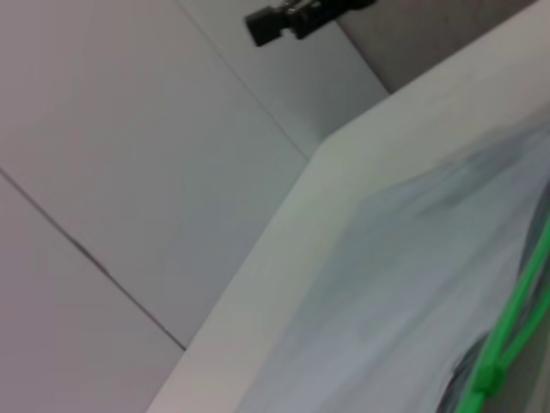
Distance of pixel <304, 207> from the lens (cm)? approx. 66 cm
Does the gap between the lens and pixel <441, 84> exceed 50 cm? yes
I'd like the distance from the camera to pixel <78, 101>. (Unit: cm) approx. 57 cm
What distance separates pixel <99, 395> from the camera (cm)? approx. 47 cm
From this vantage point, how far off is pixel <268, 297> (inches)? approx. 20 in
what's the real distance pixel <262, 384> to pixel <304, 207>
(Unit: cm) approx. 31 cm
